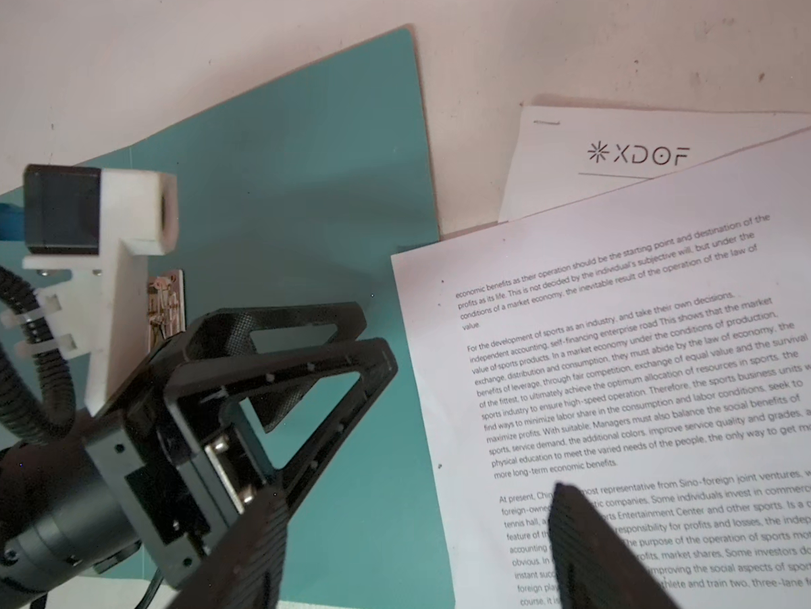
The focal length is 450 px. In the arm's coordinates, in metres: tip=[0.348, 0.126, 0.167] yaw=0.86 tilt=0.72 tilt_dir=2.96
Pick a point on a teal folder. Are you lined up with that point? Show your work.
Teal folder: pixel (302, 165)
Where the gripper would land if lowered vertically: (525, 400)
Error right in the picture: about -0.139 m
Error up in the picture: about 0.132 m
Picture right, in the arm's axes = (cos(yaw), sin(yaw)) = (cos(0.86), sin(0.86)) = (0.652, 0.758)
Picture up, in the arm's axes = (-sin(yaw), cos(yaw)) = (-0.758, 0.652)
Move = error right * picture right + error up * picture up = -0.139 * (0.652, 0.758) + 0.132 * (-0.758, 0.652) = (-0.191, -0.019) m
Target = tip + move = (0.348, 0.126) + (-0.191, -0.019) = (0.157, 0.107) m
Distance to move = sqrt((-0.191)^2 + (-0.019)^2) = 0.192 m
Lined up (within 0.02 m)? 0.192 >= 0.02, so no
